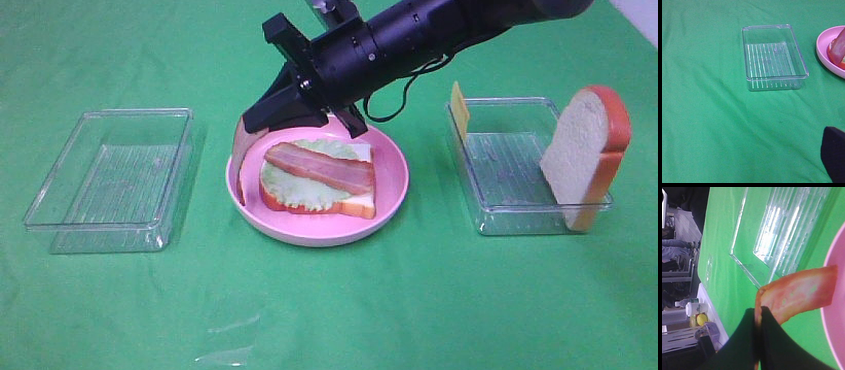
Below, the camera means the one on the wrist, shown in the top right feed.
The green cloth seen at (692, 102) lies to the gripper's left.
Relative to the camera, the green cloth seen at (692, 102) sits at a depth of 17.4 inches.
